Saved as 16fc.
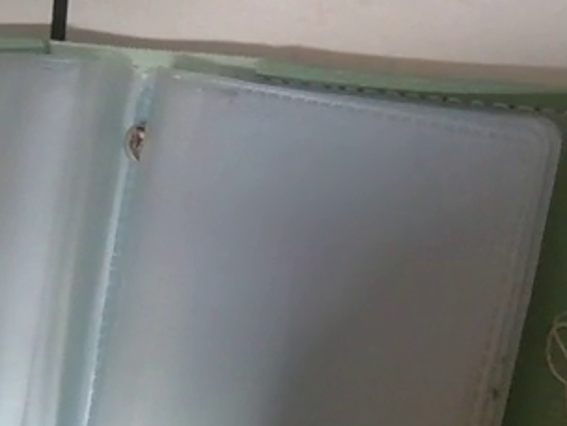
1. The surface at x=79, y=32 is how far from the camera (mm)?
138
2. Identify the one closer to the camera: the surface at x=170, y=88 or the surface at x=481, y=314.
surface at x=481, y=314
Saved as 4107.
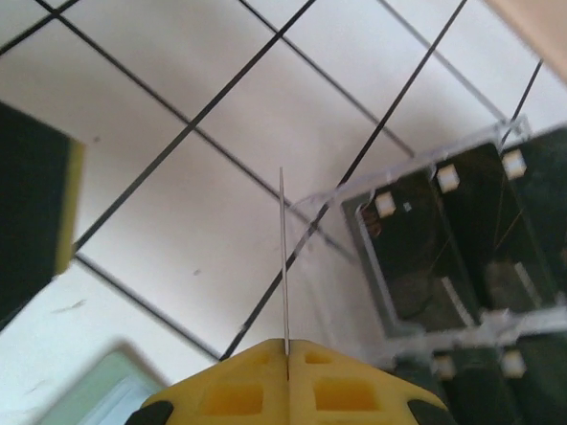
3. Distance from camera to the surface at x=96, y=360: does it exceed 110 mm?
Yep
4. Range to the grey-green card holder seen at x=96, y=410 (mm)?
180
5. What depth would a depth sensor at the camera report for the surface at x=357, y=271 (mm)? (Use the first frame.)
105
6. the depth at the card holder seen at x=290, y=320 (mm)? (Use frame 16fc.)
108
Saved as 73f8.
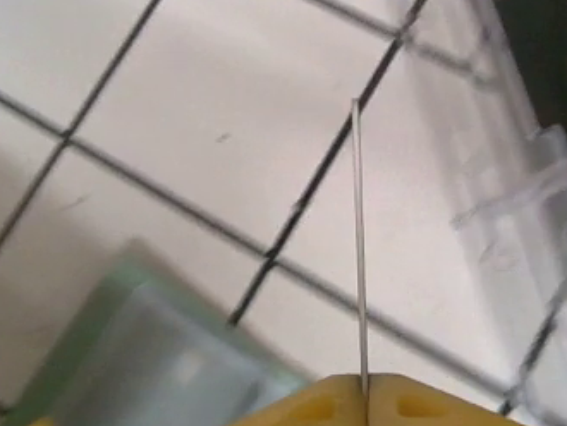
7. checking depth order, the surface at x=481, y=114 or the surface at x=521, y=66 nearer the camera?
surface at x=521, y=66
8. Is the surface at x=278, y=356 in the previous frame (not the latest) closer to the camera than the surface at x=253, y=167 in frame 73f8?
Yep
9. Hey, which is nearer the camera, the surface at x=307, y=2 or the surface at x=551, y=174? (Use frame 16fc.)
surface at x=551, y=174
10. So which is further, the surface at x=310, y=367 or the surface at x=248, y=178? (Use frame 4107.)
surface at x=248, y=178
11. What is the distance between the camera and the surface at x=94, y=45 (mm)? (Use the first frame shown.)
135
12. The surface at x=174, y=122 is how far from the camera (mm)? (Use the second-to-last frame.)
230
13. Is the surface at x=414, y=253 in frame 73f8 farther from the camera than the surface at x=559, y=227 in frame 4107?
Yep
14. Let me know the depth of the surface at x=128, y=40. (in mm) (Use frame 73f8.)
286
